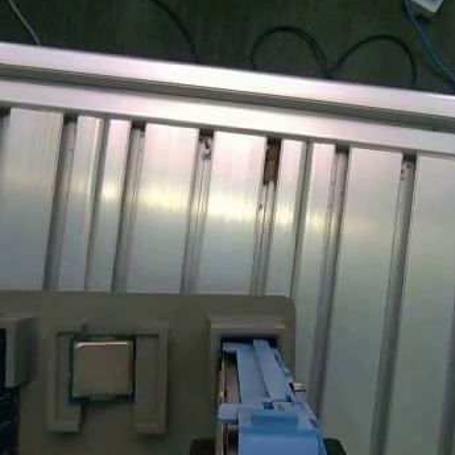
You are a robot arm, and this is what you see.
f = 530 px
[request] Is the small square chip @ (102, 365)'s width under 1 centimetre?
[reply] no
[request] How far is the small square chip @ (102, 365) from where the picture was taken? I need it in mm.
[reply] 284 millimetres
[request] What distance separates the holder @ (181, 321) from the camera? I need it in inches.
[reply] 11.5 inches
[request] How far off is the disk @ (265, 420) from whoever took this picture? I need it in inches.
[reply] 4.9 inches
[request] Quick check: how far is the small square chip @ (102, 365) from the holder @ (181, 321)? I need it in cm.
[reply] 4.9 centimetres
